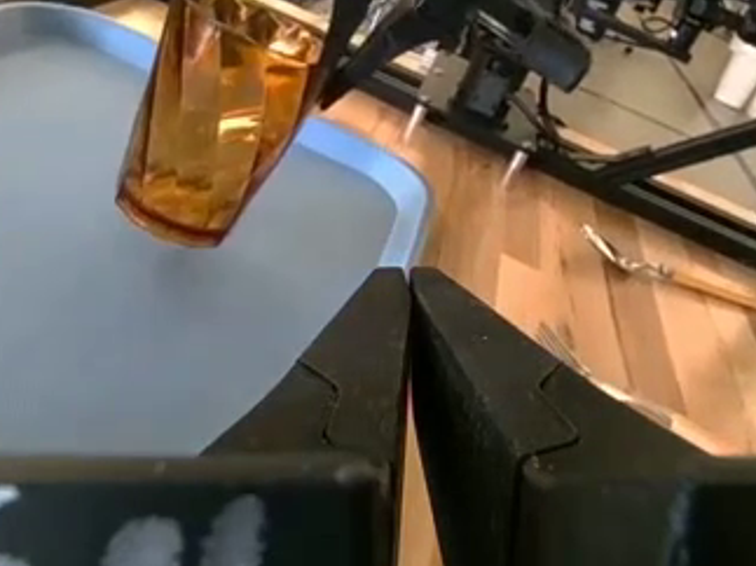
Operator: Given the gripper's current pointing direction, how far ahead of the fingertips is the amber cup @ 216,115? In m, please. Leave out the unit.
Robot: 0.247
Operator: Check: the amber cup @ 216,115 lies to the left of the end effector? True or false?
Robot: true
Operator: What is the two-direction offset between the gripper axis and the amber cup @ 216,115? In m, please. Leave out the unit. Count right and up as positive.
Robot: (-0.071, -0.041)
